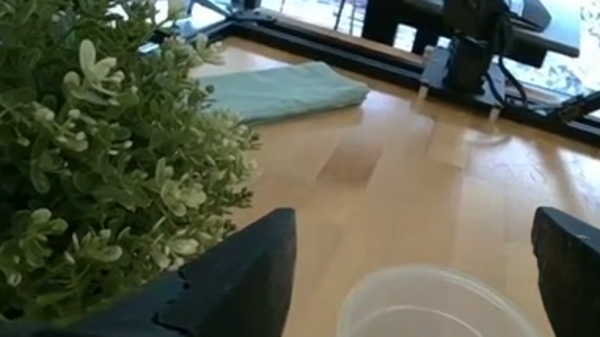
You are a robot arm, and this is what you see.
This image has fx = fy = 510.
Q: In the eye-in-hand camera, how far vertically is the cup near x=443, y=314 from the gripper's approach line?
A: Down 5.2 inches
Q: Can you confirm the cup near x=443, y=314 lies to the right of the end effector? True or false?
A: True
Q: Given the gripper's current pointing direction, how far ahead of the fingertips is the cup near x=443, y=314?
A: ~5.6 inches
